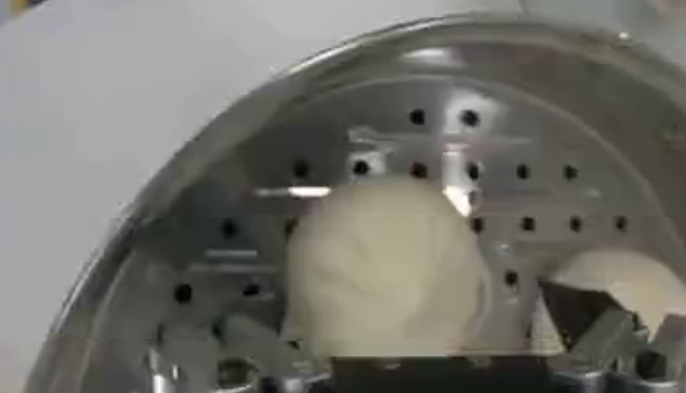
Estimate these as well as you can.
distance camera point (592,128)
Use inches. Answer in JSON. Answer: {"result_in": 11.0}
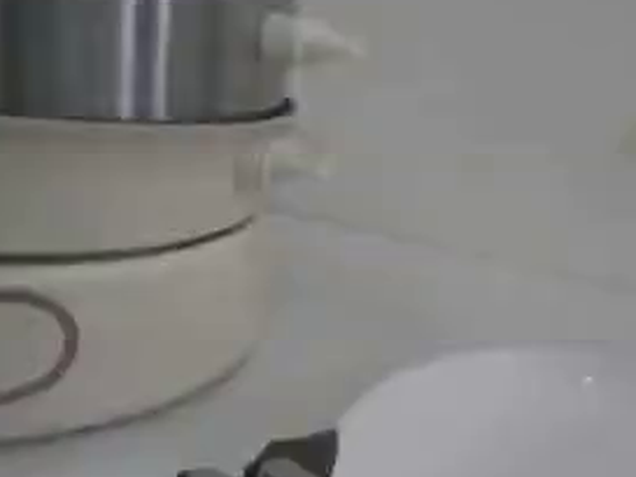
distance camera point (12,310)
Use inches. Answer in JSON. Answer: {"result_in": 13.4}
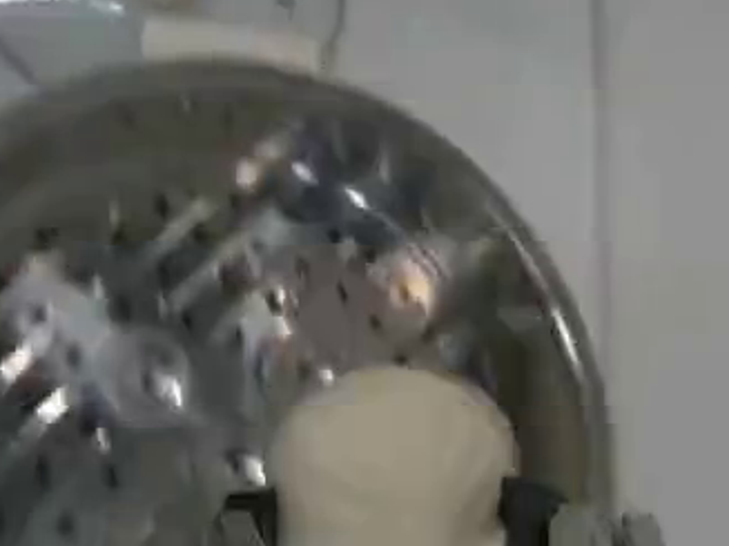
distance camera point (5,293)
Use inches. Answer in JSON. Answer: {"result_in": 12.0}
